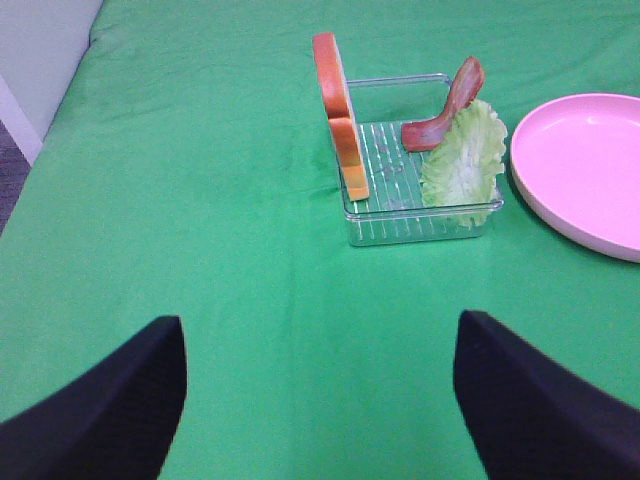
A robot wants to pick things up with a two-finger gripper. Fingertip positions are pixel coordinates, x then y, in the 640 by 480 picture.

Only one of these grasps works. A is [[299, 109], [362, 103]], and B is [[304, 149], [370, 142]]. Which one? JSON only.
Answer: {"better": "A", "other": "misses"}

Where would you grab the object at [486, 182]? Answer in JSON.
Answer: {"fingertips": [[305, 62], [348, 65]]}

